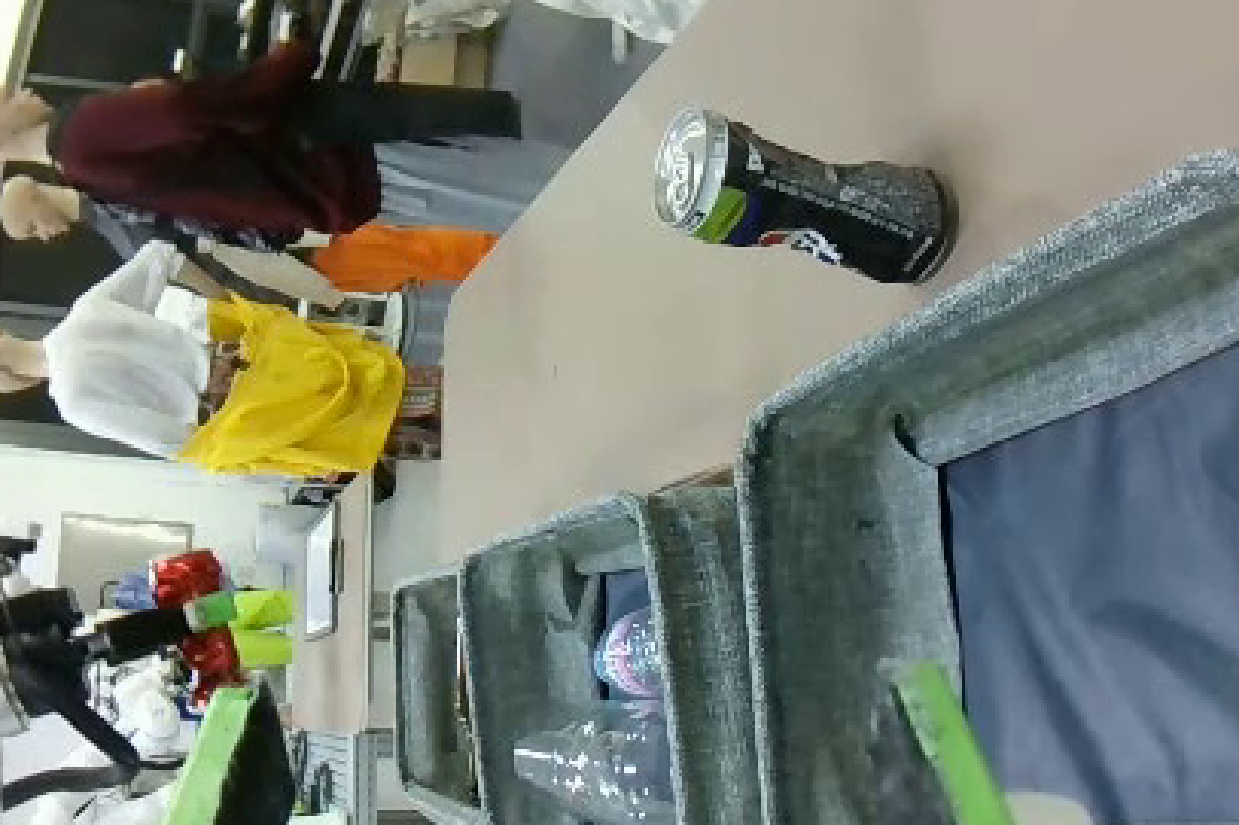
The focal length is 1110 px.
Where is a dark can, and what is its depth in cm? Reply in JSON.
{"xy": [875, 220], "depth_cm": 47.2}
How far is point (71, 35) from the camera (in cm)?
539.6
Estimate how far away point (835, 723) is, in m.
0.46
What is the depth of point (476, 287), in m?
1.22
